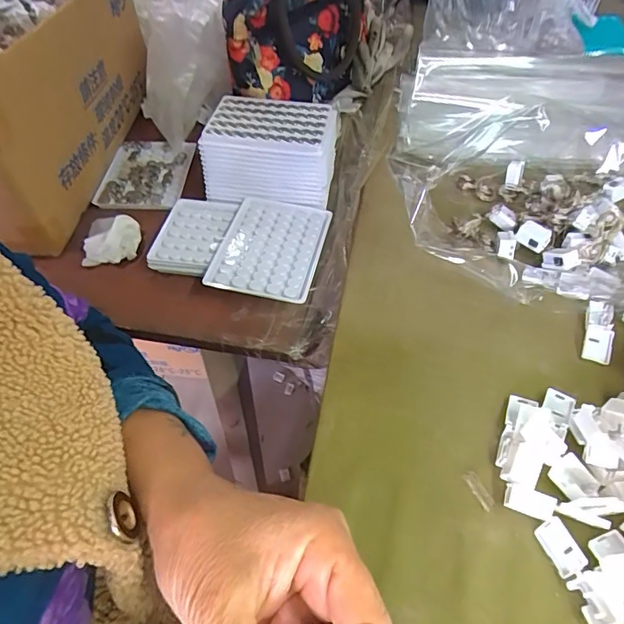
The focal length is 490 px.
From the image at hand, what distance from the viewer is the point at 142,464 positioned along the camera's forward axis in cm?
25.4

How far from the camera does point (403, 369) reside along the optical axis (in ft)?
1.16

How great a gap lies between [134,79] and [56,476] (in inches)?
22.45

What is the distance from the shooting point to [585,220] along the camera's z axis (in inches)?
16.53

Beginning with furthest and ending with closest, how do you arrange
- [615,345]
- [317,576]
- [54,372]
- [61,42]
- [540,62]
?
[540,62]
[61,42]
[615,345]
[54,372]
[317,576]

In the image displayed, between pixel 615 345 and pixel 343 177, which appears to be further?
pixel 343 177

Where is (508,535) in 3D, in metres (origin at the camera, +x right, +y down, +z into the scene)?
(0.116, 0.131, 0.281)

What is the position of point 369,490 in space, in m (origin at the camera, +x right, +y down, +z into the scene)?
(0.036, 0.110, 0.300)

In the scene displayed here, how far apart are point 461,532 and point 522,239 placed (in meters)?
0.26

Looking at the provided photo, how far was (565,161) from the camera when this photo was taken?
19.89 inches

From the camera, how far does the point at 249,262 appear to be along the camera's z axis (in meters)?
0.46

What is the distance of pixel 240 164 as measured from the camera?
493 mm

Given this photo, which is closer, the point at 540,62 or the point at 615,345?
the point at 615,345

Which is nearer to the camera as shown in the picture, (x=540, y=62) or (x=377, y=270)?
(x=377, y=270)

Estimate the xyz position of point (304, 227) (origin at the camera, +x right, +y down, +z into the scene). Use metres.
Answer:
(-0.007, -0.085, 0.485)

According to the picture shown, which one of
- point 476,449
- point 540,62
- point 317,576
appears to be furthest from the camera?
point 540,62

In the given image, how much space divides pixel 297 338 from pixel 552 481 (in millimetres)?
222

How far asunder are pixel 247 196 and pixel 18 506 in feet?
1.19

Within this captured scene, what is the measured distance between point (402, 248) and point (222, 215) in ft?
0.63

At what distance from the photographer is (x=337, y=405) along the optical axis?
1.102ft

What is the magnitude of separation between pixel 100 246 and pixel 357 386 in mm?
290

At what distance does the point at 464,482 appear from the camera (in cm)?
30.1

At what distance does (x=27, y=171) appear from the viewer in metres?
0.42
